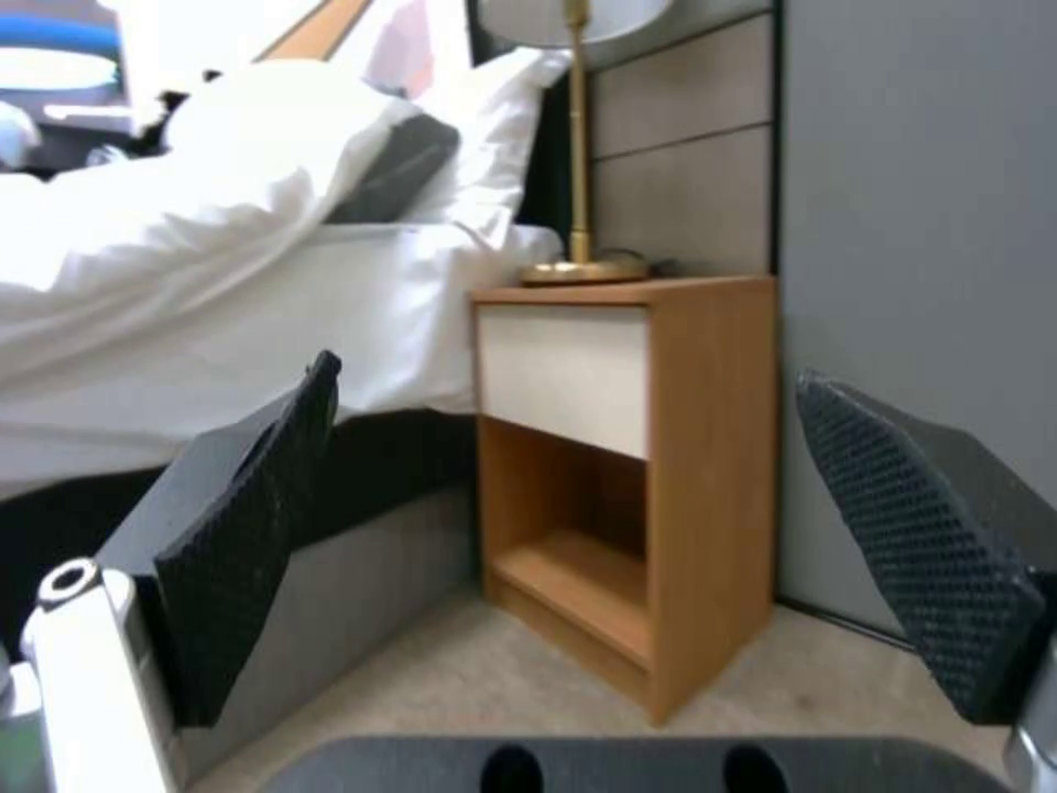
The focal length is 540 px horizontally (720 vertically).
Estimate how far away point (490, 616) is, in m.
0.93
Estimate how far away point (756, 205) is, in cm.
84.9
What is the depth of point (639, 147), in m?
0.97
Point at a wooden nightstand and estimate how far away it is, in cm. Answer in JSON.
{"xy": [629, 420], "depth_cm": 66.6}
